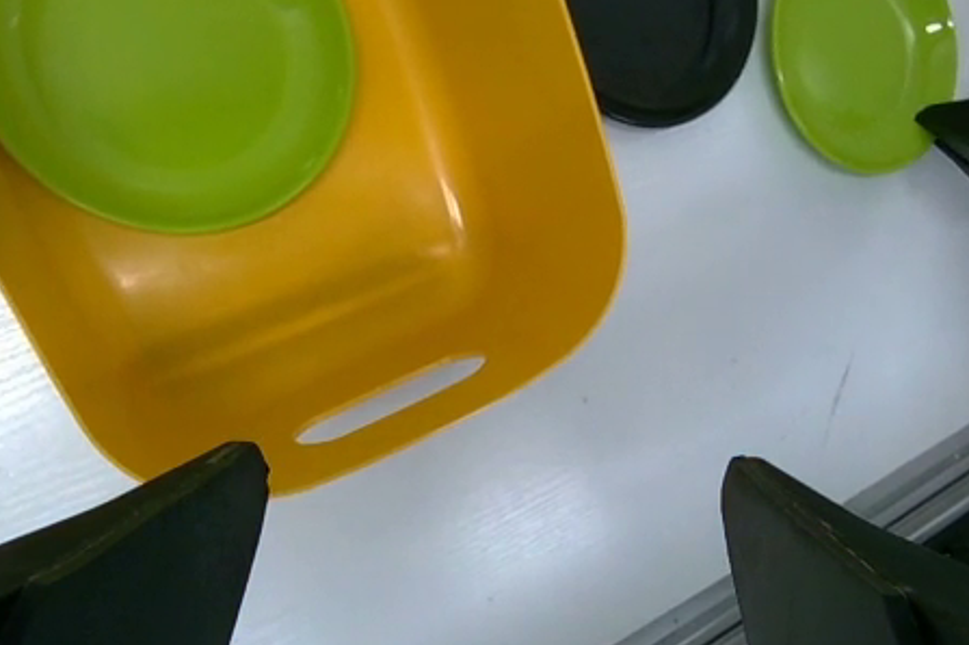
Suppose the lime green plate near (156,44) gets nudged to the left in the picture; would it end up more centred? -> No
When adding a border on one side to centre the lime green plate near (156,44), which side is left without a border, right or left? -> Right
